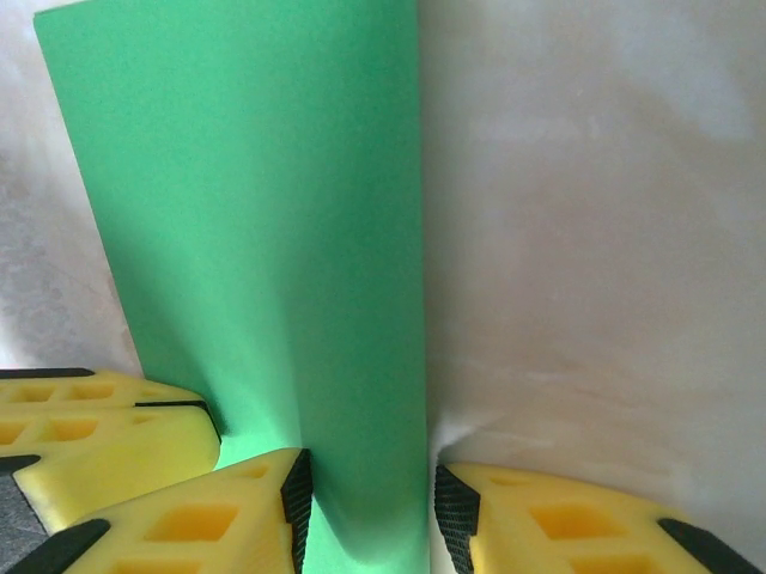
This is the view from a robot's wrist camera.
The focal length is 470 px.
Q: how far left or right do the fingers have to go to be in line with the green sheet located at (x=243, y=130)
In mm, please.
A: My estimate is 23 millimetres left.
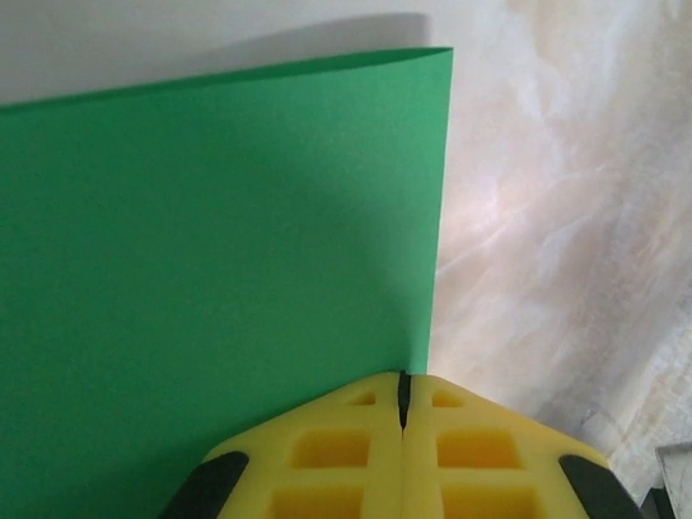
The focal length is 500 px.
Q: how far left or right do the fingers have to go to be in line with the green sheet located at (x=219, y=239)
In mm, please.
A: My estimate is 21 millimetres left.
